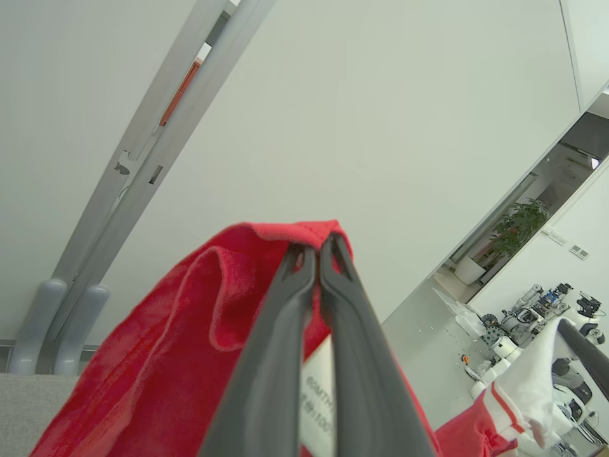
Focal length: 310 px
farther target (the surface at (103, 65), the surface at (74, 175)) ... The surface at (74, 175).
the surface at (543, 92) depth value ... 32.4 inches.
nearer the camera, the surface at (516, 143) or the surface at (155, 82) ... The surface at (155, 82).
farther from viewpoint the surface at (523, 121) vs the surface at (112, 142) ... The surface at (523, 121).
